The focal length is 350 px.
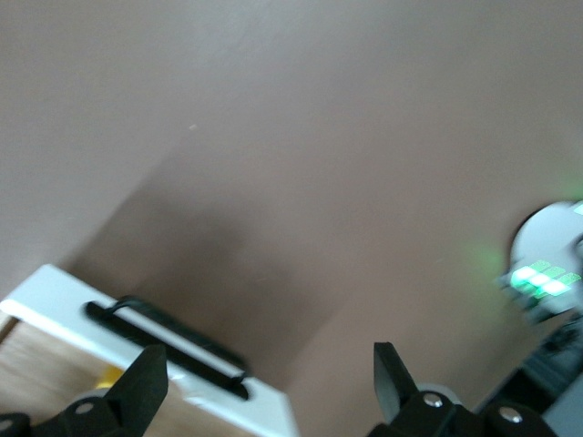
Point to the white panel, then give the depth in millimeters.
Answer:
(55, 300), 308 millimeters

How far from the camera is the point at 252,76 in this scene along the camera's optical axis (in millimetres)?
447

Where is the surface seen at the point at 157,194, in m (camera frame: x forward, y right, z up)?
(0.461, -0.179, 0.034)

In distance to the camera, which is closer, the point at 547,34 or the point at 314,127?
the point at 314,127

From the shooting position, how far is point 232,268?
0.51m

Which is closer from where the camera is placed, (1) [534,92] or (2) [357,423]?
(1) [534,92]

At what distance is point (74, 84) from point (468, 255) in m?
0.62

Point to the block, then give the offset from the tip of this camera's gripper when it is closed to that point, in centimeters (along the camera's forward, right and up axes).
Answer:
(109, 373), offset (17.5, -16.8, -8.9)

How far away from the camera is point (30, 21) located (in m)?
0.38

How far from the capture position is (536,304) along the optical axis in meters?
0.66

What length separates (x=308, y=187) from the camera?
1.649 feet

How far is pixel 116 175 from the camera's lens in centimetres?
44.4

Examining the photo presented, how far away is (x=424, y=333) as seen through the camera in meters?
0.62

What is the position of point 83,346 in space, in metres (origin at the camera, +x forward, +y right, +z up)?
(0.296, -0.178, -0.107)

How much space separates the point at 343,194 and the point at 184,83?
10.24 inches

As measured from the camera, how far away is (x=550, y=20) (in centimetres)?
51.2

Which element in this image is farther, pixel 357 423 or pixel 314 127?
pixel 357 423

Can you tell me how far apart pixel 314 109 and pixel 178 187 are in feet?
0.69

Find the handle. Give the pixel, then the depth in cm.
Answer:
[199, 340], 37.2 cm

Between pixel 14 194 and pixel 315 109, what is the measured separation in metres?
0.39
